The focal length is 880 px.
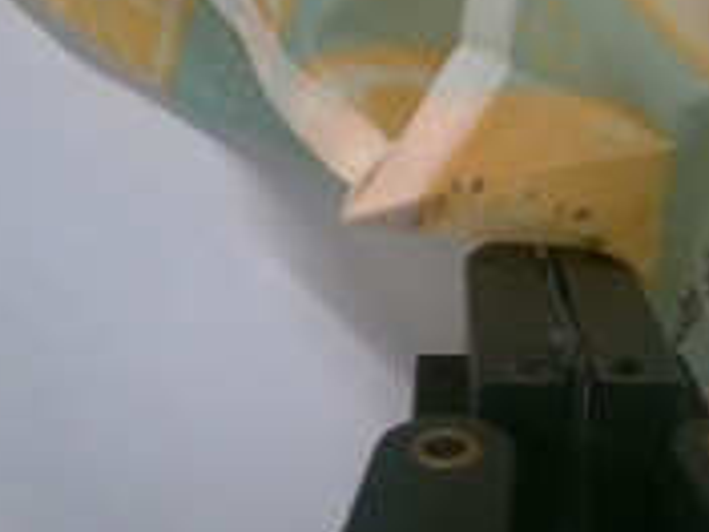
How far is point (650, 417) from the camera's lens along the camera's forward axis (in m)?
0.076

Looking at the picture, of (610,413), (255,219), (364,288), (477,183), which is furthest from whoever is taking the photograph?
(255,219)

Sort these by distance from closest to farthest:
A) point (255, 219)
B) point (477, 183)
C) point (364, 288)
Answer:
1. point (477, 183)
2. point (364, 288)
3. point (255, 219)

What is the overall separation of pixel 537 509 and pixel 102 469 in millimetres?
86

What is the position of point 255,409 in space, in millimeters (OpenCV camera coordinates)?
(-15, 22, 139)

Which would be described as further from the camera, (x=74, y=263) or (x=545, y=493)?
(x=74, y=263)

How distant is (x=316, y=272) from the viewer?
0.150m

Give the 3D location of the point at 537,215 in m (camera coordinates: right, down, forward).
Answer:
(0.021, -0.006, 0.098)

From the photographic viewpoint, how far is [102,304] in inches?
6.27

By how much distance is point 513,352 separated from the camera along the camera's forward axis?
8.2 centimetres

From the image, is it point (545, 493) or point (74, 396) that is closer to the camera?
point (545, 493)

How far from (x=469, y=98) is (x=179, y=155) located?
89 millimetres

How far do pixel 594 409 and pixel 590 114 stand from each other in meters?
0.035

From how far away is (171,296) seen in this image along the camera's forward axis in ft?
0.519

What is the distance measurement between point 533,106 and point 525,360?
3.0 centimetres

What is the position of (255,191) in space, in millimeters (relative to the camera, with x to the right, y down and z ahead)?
(-18, -14, 165)

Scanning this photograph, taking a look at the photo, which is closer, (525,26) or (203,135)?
(525,26)

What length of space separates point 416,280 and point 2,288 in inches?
3.13

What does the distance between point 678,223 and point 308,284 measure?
0.070m

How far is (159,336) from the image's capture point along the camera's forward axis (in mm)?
152

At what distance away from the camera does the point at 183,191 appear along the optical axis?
170mm

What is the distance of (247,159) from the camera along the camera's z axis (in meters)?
0.170

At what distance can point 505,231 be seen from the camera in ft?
0.335
